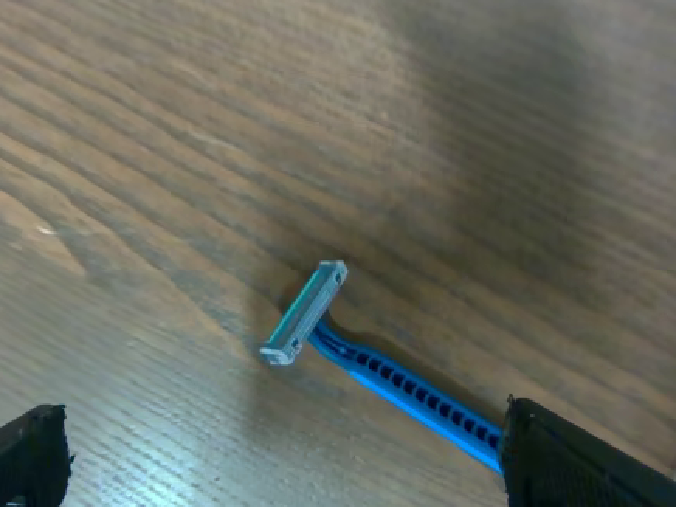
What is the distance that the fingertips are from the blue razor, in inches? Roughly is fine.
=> 3 inches
